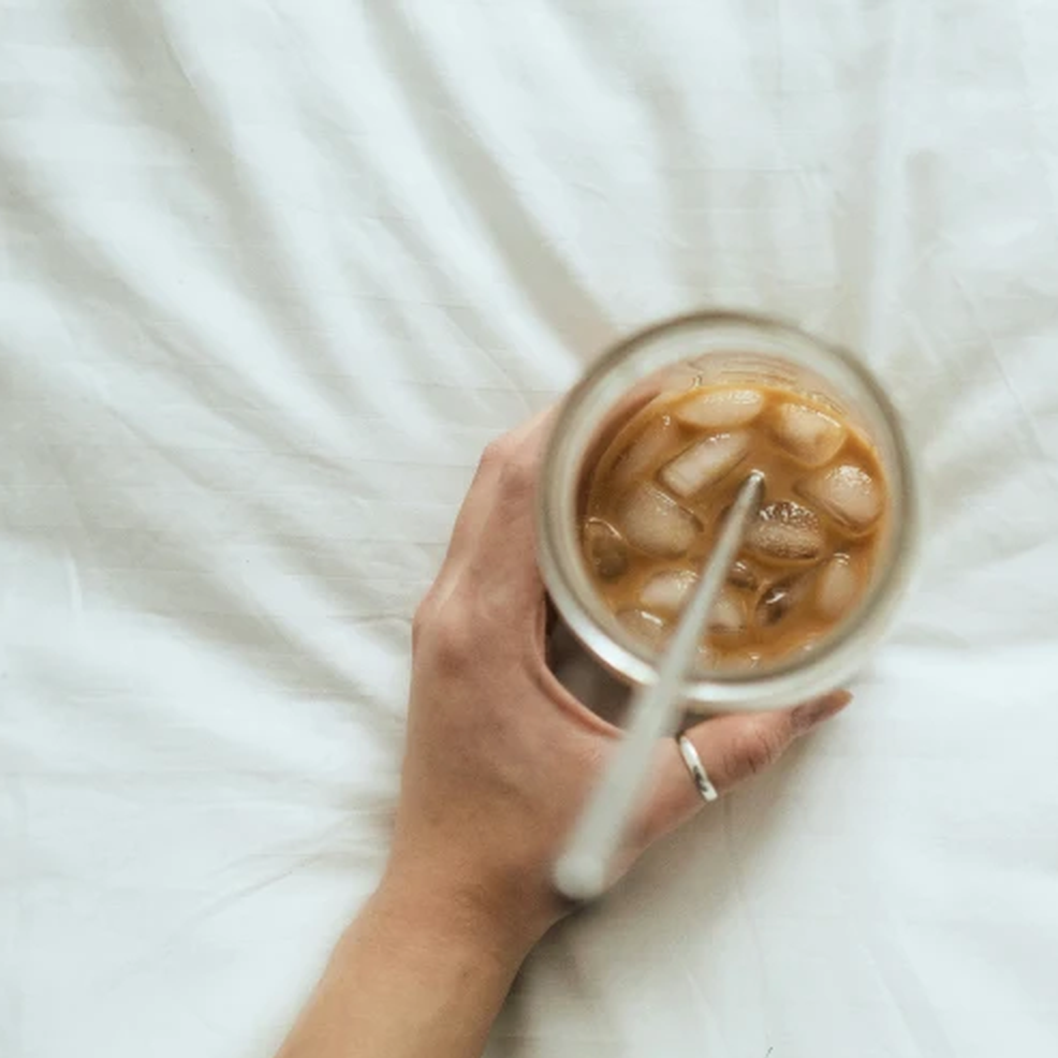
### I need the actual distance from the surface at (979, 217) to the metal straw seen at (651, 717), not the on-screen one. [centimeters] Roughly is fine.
18 cm

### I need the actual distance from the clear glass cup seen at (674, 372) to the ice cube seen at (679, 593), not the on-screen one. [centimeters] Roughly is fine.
5 cm

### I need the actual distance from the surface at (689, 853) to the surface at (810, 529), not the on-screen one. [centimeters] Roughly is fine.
9 cm

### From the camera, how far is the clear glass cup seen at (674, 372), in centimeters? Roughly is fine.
51 cm

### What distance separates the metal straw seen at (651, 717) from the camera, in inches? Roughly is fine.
17 in

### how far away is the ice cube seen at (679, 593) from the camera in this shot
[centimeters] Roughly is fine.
50 cm

